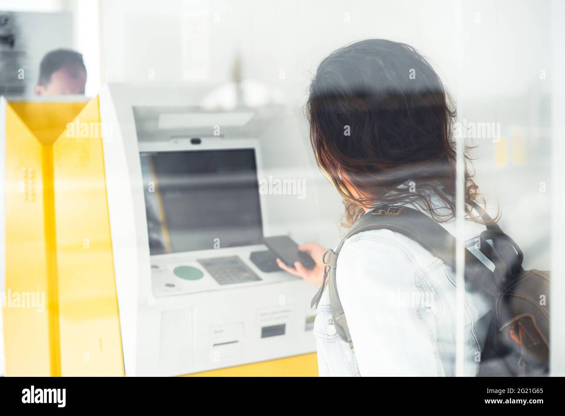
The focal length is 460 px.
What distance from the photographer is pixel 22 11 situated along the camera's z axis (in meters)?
1.58

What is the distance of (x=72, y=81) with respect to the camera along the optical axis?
1650mm

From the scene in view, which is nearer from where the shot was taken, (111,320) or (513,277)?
(513,277)

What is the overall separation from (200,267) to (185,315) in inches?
7.8

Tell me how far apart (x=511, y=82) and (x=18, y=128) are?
1873 mm

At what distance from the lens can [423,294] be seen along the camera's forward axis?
4.17 feet

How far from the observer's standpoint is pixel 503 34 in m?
1.65

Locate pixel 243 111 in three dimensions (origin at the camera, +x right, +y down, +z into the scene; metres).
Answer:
(-0.15, -0.36, 1.70)

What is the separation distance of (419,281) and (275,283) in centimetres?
54

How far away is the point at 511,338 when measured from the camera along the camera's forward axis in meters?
1.29

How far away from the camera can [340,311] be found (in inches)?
50.2

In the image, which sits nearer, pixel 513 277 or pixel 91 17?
pixel 513 277

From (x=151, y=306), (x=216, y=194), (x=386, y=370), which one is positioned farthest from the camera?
(x=216, y=194)

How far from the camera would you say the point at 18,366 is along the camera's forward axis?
185 cm

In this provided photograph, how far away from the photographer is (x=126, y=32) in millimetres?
1695

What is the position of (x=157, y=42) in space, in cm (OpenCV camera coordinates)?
(-46, -62, 170)

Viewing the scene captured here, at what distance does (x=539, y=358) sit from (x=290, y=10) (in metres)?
1.47

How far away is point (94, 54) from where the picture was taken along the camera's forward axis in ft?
5.33

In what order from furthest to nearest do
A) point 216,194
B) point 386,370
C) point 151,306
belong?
1. point 216,194
2. point 151,306
3. point 386,370

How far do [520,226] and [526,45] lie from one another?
2.15 feet

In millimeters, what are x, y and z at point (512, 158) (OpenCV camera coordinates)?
(837, -180, 1658)

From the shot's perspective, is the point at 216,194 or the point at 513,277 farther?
the point at 216,194
